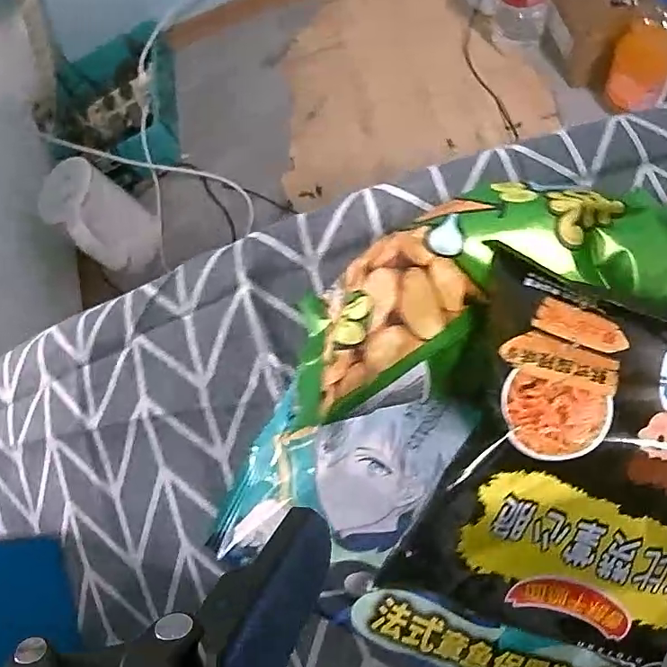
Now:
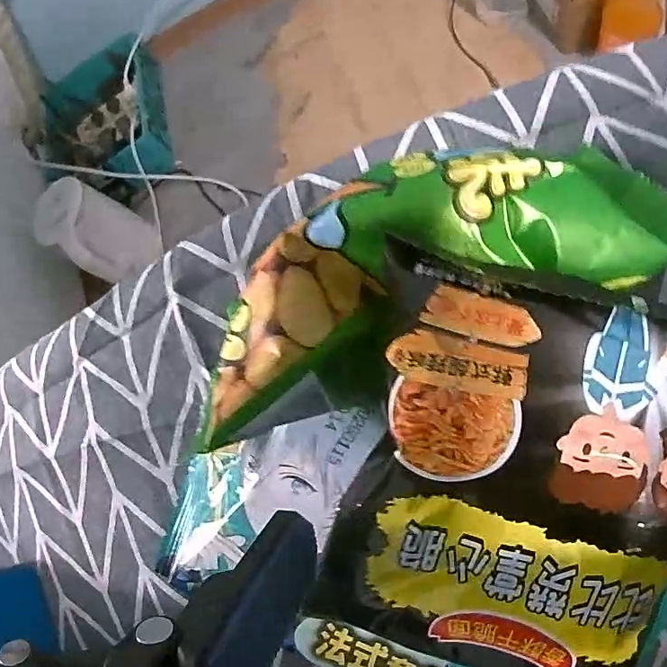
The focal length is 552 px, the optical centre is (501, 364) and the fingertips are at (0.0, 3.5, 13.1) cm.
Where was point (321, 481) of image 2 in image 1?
[399, 464]
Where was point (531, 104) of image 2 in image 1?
[591, 147]
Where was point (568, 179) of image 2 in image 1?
[646, 220]
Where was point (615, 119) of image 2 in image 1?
[661, 168]
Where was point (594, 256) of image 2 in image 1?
out of view
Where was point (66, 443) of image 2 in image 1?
[112, 415]
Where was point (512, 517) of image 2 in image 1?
[594, 494]
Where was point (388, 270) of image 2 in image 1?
[498, 280]
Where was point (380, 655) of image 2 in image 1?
[435, 629]
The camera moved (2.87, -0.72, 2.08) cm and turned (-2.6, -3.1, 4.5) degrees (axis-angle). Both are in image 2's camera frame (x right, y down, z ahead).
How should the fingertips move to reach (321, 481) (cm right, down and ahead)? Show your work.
Match in image 1: (399, 464)
Lens distortion: small
Corrected for the turn = (399, 464) rotated by (2.6, 3.1, -4.5) degrees = (437, 444)
Disparity in x = 437 − 321 = 116 px
Pixels from centre = 437 − 501 = -64 px
Depth = (focal length × move right − pixels from centre × move ahead) / disparity = (552 × 2.87 − (-64) × 2.08) / 116 = (1584.24 − (-133.12)) / 116 = 1717.36 / 116 = 14.8 cm
Right of the camera ≈ -5.1 cm
Down from the camera ≈ 3.3 cm
Offset = (right, down, depth) − fingertips = (-5.1, 3.3, 14.8) − (0.0, 3.5, 13.1) = (-5.1, -0.2, 1.7) cm
Between the fingers? no
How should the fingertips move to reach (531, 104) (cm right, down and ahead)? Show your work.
Match in image 1: (591, 147)
Lens distortion: large, but it mostly cancels out here
Corrected for the turn = (591, 147) rotated by (2.6, 3.1, -4.5) degrees = (605, 107)
Disparity in x = 605 − 531 = 74 px
Pixels from centre = 605 − 501 = 104 px
Depth = (focal length × move right − pixels from centre × move ahead) / disparity = (552 × 2.87 − 104 × 2.08) / 74 = (1584.24 − 216.32) / 74 = 1367.92 / 74 = 18.5 cm
Right of the camera ≈ 1.1 cm
Down from the camera ≈ -9.5 cm
Offset = (right, down, depth) − fingertips = (1.1, -9.5, 18.5) − (0.0, 3.5, 13.1) = (1.1, -13.0, 5.4) cm
Between the fingers? no
